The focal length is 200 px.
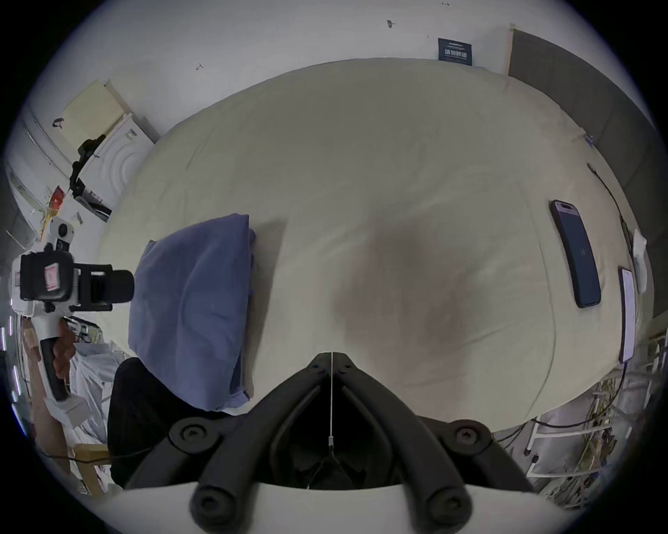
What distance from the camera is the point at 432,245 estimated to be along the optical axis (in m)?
0.174

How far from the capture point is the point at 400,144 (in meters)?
0.228

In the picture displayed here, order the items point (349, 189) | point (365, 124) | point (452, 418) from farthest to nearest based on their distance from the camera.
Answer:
1. point (365, 124)
2. point (349, 189)
3. point (452, 418)

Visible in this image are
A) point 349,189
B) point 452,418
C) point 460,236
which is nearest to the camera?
point 452,418

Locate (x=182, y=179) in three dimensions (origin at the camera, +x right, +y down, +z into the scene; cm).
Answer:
(-35.1, -20.3, 33.8)

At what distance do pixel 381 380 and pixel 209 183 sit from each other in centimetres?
39.0

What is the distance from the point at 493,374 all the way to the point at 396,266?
13.9cm

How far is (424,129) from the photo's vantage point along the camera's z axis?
0.762 feet

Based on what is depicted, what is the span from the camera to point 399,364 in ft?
0.478

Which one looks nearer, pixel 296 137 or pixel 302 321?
pixel 302 321

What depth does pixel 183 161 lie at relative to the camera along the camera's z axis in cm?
38.5

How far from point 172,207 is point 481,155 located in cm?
54.6

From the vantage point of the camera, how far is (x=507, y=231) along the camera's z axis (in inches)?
6.23

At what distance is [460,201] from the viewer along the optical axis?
0.181 metres

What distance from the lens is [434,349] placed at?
143 millimetres

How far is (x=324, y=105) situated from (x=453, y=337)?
0.448 meters

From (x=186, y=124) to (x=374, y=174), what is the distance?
1.148 meters

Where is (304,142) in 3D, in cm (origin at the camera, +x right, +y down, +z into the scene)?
(-4.8, -19.9, 27.2)

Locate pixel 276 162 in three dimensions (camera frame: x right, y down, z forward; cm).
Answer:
(-8.8, -16.0, 26.5)

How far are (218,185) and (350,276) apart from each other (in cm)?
27.9

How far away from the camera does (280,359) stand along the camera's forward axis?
167 mm

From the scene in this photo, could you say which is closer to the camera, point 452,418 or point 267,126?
point 452,418
